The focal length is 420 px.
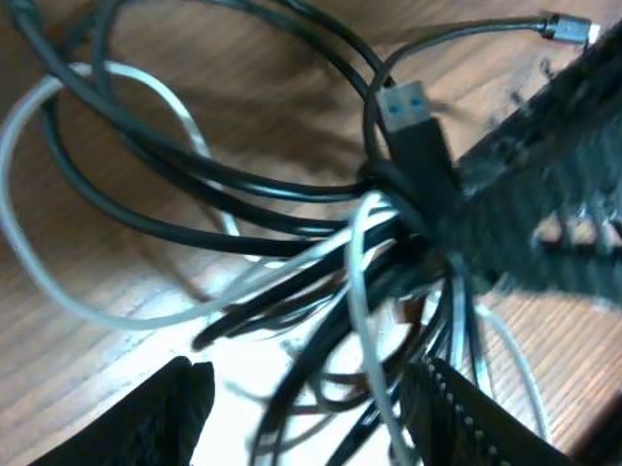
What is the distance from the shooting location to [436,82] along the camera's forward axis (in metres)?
0.193

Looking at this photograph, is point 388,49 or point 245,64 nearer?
point 245,64

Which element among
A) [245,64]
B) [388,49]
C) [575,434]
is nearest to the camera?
[245,64]

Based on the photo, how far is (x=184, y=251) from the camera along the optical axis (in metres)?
0.162

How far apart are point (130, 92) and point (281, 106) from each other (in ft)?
0.186

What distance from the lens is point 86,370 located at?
0.502ft

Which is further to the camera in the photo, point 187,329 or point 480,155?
point 187,329

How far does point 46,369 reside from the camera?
0.488 feet

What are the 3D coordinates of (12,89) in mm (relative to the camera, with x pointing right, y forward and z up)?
(-100, 138, 48)

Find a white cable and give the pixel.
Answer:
(22, 246)

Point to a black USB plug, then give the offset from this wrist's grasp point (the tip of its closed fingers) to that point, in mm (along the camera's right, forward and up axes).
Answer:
[408,109], offset (26, 12, 65)

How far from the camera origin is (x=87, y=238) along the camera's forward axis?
0.150 meters

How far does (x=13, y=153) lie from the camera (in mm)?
140

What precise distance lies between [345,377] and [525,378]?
109mm

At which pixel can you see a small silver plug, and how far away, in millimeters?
(565, 30), 215 millimeters

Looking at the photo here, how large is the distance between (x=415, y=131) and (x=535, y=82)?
0.149 m

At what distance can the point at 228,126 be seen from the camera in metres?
0.163

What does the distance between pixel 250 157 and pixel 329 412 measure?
11.7cm

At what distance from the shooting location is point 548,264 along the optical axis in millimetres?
77

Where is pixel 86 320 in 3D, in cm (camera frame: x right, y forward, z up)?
(-8.2, 15.2, -3.2)
